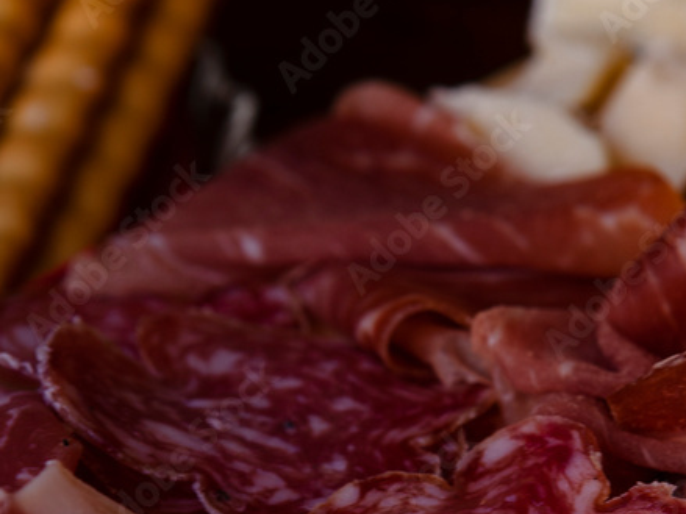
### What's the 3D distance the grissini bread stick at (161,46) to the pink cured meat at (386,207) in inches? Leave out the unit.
3.8

